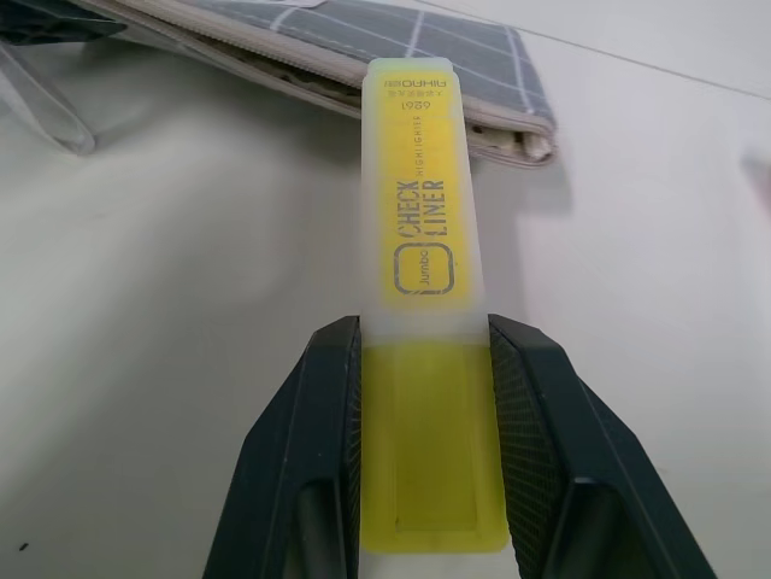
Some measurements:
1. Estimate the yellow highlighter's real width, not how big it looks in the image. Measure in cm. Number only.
2.2
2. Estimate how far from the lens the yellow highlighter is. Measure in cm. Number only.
9.7
